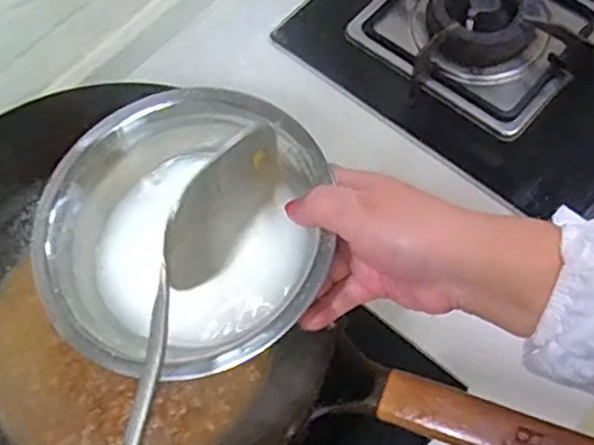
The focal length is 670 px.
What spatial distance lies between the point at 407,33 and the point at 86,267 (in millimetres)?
470

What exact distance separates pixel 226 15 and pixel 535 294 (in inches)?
22.89

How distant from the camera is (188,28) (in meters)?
0.812

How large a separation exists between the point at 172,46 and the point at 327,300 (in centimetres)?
49.6

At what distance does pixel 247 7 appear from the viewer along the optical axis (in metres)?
0.799

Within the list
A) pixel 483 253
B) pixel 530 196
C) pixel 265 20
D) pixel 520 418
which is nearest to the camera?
pixel 483 253

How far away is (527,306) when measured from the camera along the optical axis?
1.105 ft

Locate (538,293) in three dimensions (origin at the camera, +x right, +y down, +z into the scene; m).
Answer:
(0.123, 0.036, 0.330)

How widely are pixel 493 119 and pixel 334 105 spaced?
0.172 metres

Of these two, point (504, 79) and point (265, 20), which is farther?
point (265, 20)

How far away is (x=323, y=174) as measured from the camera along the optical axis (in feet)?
1.292

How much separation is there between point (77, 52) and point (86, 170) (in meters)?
0.330

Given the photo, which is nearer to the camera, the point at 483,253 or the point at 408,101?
the point at 483,253

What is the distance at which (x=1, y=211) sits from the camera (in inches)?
22.73

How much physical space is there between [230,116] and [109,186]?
0.287 feet

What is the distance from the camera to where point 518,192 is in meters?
0.656

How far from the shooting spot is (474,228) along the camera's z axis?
0.340 meters

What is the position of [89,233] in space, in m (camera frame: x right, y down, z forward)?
(-0.125, 0.008, 0.428)

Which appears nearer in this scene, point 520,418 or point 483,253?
point 483,253

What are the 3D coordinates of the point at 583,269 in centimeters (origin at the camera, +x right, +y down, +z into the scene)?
(13.7, 2.2, 30.9)

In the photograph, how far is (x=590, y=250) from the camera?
310 millimetres

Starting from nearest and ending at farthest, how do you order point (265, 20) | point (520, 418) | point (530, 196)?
point (520, 418)
point (530, 196)
point (265, 20)

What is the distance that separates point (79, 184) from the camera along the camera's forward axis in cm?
42.9
